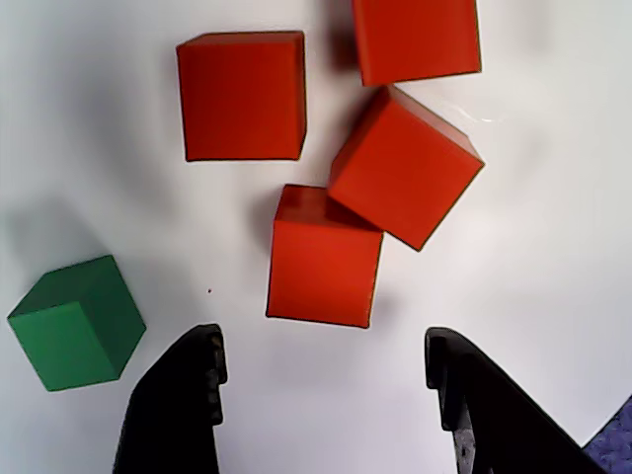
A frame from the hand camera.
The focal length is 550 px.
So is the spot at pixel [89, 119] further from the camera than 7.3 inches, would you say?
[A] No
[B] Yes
A
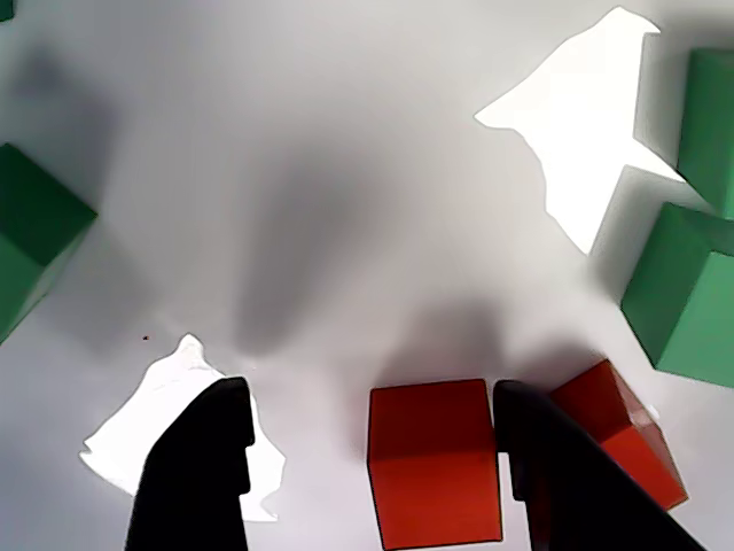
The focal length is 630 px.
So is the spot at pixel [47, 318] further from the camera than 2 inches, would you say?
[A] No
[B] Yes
B
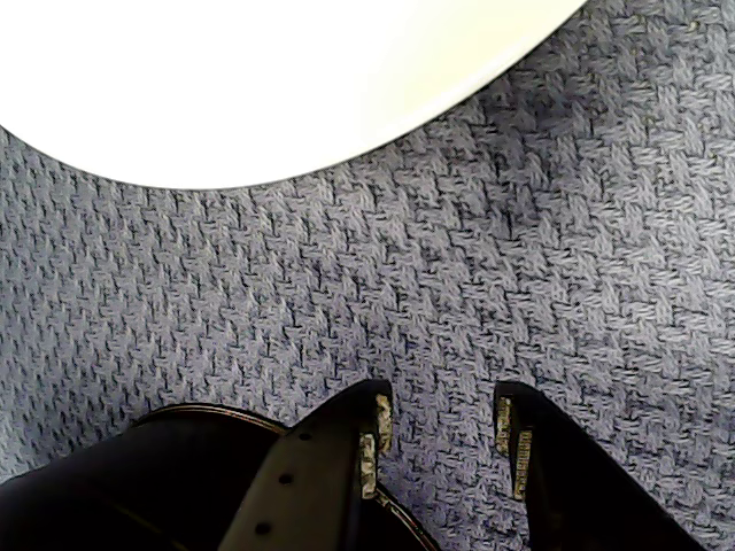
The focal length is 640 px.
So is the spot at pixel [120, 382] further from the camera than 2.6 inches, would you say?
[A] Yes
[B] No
A
